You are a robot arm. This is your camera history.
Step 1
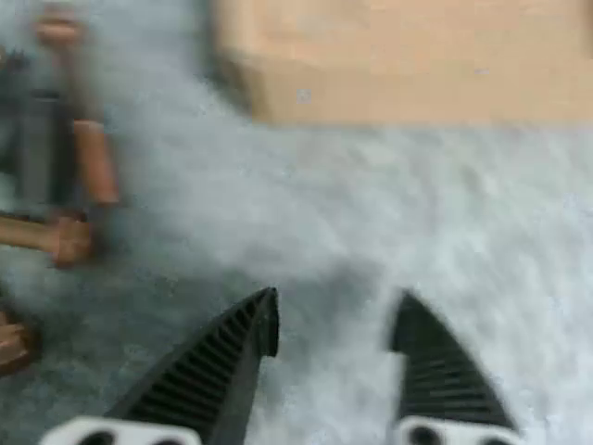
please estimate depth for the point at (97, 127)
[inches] About 5.9 inches.
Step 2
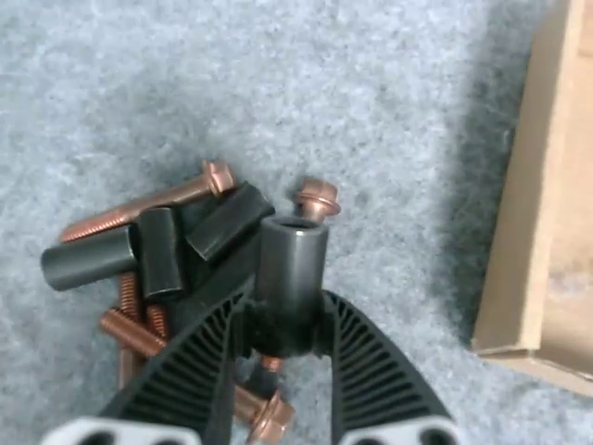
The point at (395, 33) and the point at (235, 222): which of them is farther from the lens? I think the point at (395, 33).
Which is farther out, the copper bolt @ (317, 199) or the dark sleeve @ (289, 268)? I'd go with the copper bolt.
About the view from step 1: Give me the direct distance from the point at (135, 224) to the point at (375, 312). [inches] It comes to 3.4 inches.
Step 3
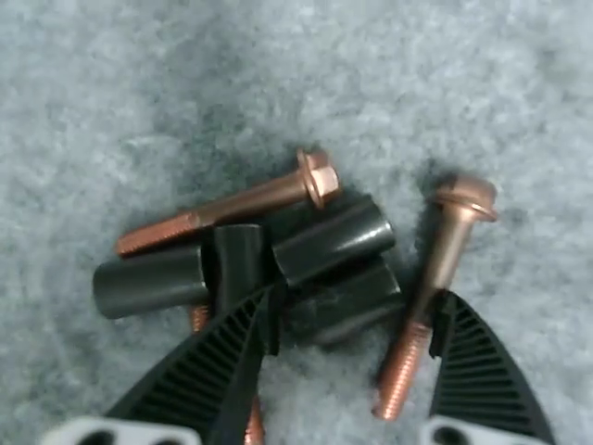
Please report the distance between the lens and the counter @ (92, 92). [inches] Around 5.7 inches.
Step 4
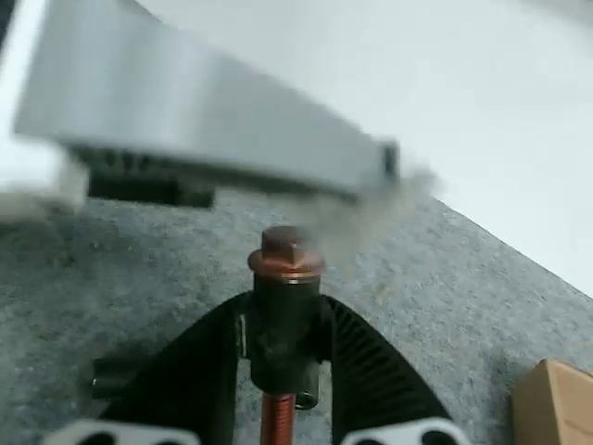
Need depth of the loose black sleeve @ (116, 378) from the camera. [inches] That's 7.3 inches.
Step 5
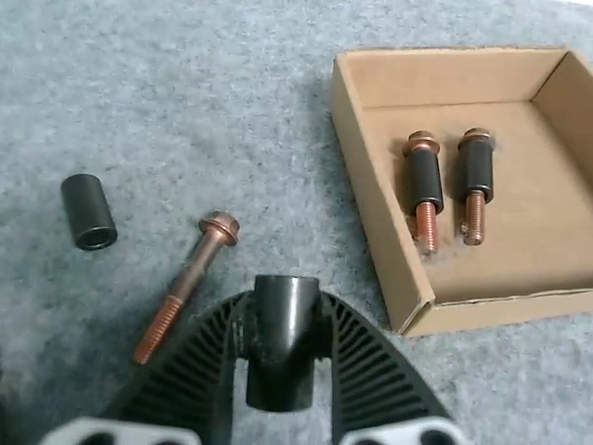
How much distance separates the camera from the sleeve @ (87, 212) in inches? The sleeve @ (87, 212) sits about 7.4 inches away.
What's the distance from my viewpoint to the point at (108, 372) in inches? 6.5 inches, roughly.
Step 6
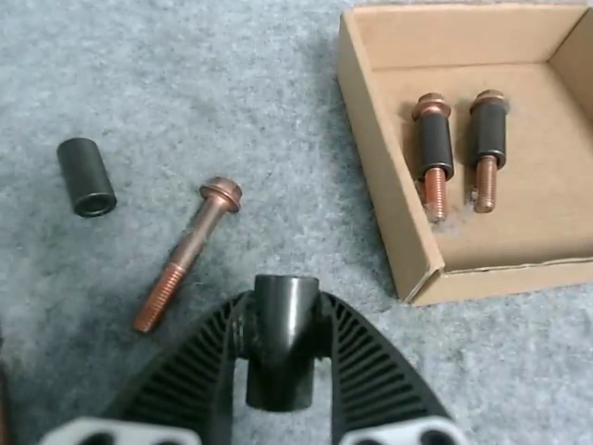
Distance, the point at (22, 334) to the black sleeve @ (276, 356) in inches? Best guess: 4.4 inches.
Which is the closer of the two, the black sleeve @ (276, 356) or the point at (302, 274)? The black sleeve @ (276, 356), it seems.
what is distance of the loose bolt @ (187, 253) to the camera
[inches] Roughly 6.9 inches from the viewpoint.
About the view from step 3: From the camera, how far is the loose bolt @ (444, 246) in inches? About 4.7 inches.
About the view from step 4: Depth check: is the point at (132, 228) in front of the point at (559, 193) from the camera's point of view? Yes
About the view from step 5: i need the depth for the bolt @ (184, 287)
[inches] Its depth is about 7.1 inches.
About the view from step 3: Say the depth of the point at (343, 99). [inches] 5.4 inches from the camera.
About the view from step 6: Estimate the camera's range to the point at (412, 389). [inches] That's 3.3 inches.
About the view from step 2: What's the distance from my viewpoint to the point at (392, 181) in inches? The camera is 6.9 inches from the point at (392, 181).
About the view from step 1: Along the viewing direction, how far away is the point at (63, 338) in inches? Estimated at 5.3 inches.
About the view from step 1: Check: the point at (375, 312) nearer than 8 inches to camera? Yes
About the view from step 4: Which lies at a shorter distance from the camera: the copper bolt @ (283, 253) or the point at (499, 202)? the copper bolt @ (283, 253)
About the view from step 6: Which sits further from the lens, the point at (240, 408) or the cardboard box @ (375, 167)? My answer is the cardboard box @ (375, 167).
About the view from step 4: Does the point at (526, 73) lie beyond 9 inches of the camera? Yes
